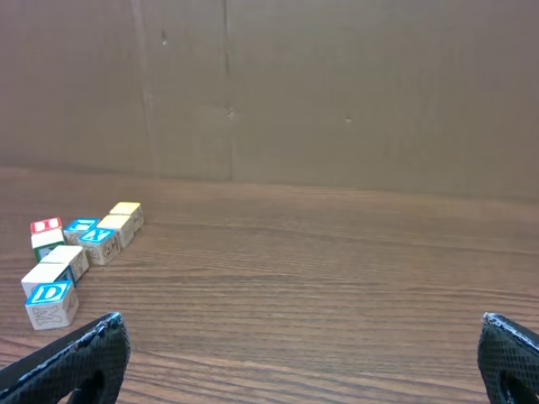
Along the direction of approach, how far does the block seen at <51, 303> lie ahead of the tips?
17.8 centimetres.
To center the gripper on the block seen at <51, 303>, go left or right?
Left.
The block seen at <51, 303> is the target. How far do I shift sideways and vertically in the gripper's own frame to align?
Left by 22.1 centimetres; down by 14.3 centimetres.
